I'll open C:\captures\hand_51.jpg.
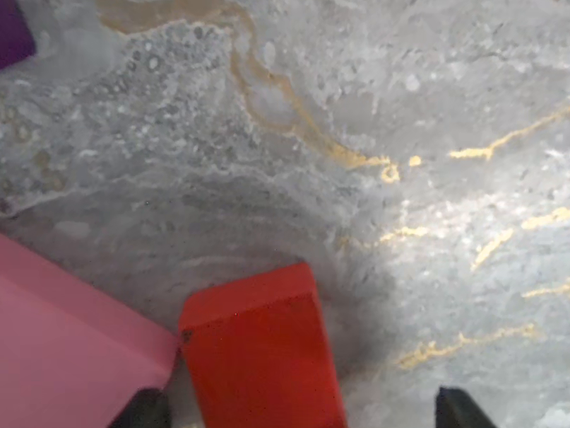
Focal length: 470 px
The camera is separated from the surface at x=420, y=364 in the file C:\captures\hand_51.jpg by 123 millimeters.
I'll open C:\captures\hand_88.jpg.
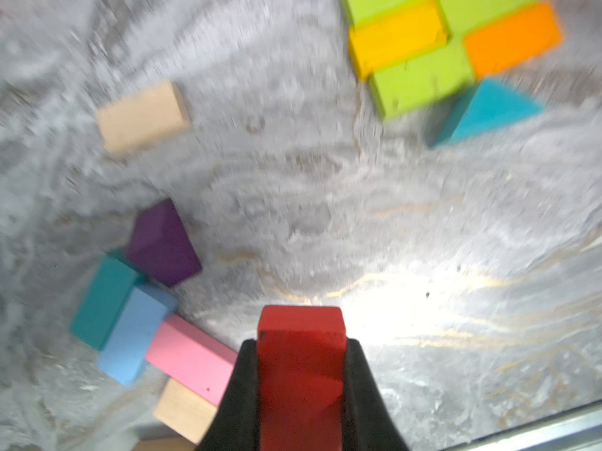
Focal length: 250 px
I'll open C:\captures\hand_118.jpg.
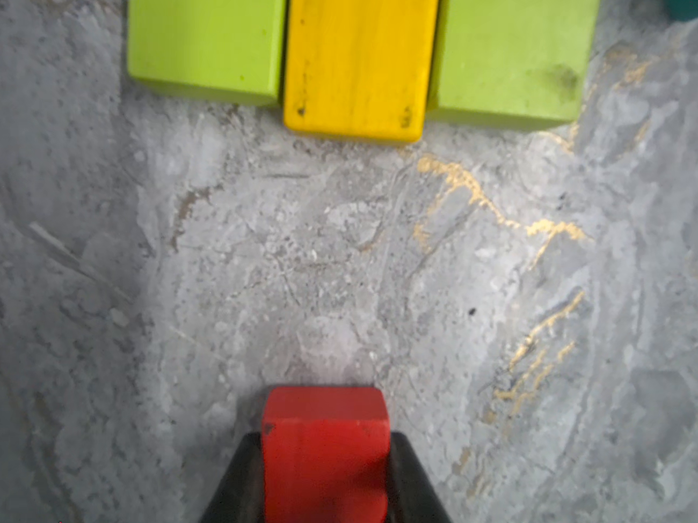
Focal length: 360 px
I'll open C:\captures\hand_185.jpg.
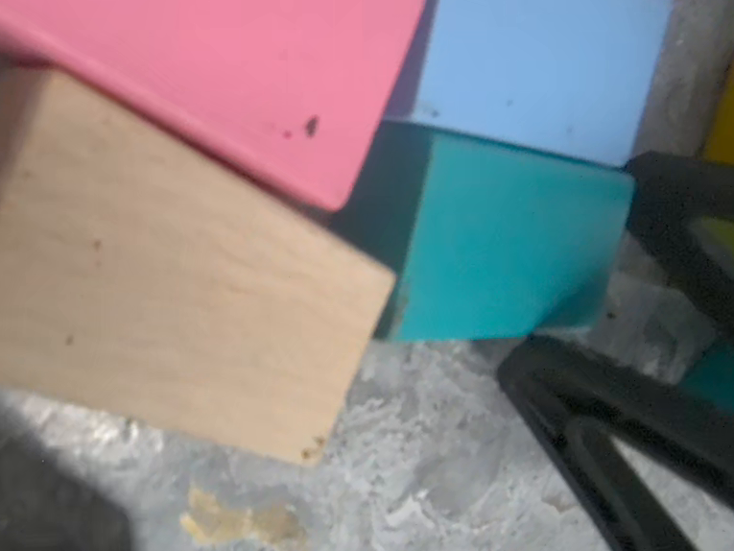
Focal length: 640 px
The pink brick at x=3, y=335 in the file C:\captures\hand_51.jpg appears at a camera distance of 101 millimeters.
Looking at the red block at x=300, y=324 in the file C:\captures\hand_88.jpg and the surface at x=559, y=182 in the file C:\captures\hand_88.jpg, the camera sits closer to the red block at x=300, y=324 in the file C:\captures\hand_88.jpg.
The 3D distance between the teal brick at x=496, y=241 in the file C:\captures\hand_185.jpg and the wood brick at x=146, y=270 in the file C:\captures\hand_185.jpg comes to 63 millimeters.
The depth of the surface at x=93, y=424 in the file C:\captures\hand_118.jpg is 96 millimeters.
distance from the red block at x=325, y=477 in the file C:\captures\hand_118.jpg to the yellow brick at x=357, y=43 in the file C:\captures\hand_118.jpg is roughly 89 millimeters
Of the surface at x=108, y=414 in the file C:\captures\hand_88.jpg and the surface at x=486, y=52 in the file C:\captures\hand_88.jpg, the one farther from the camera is the surface at x=108, y=414 in the file C:\captures\hand_88.jpg.
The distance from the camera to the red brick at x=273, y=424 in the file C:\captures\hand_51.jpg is 107 millimeters.
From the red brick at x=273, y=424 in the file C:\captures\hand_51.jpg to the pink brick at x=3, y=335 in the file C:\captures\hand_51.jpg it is 57 millimeters.
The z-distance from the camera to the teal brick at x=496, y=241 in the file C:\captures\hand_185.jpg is 114 millimeters.
